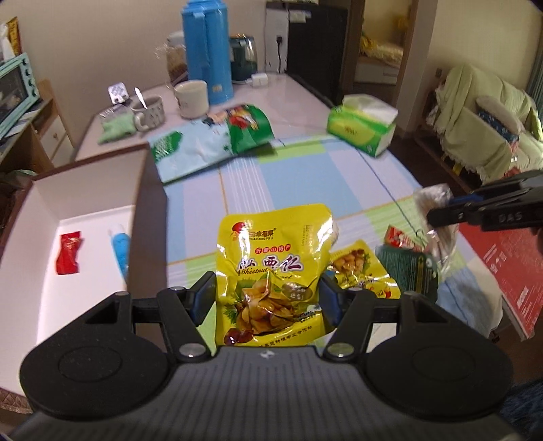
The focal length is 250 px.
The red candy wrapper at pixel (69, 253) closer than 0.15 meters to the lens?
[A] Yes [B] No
[B]
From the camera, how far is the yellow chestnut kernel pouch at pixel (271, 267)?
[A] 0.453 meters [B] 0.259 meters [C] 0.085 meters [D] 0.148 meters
[D]
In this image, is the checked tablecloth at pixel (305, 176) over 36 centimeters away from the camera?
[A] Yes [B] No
[A]
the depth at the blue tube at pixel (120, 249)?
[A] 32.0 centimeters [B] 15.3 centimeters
[A]
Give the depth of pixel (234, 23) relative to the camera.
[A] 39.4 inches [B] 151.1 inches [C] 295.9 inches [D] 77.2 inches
[A]
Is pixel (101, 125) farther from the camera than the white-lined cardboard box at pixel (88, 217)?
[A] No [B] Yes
[B]
